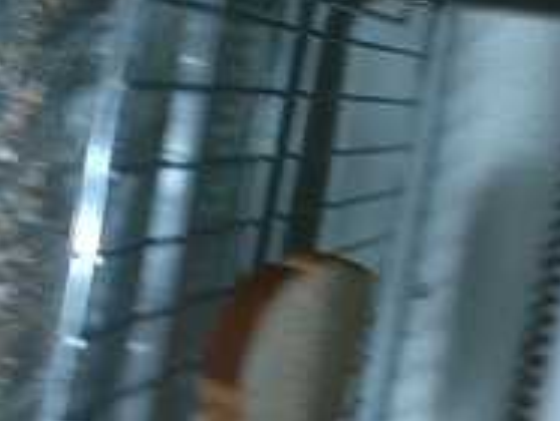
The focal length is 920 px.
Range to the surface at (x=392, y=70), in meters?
Around 0.378 m.
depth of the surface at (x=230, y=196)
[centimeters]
Around 34.2 cm.
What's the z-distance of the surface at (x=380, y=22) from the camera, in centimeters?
Around 37.4 cm.
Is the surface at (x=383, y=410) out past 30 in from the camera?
No.
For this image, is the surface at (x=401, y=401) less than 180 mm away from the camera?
No.
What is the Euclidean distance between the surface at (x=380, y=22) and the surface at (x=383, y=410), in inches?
Around 6.6 in.
